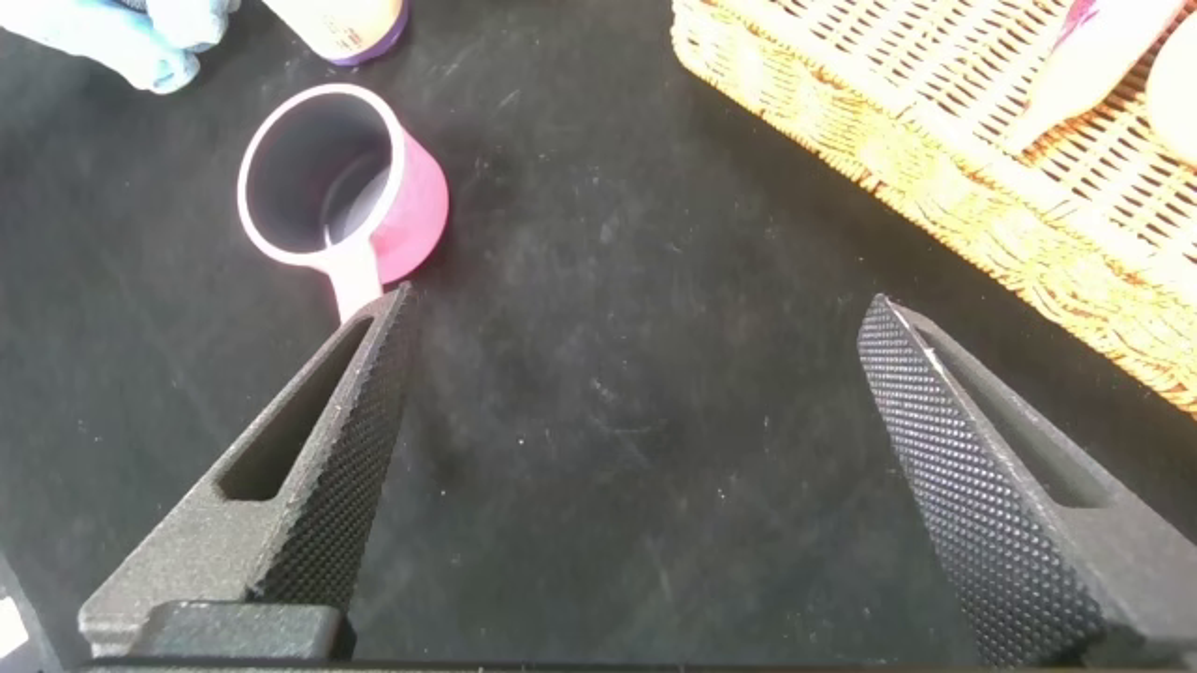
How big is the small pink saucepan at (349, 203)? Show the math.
Actual size ≈ 9.7 cm
Opposite edges: (266, 120), (414, 268)
Apparent size = sqrt((414 - 266)^2 + (268 - 120)^2) = 209 px
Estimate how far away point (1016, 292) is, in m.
0.238
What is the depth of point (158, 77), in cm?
36.1
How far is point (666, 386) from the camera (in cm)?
27.1
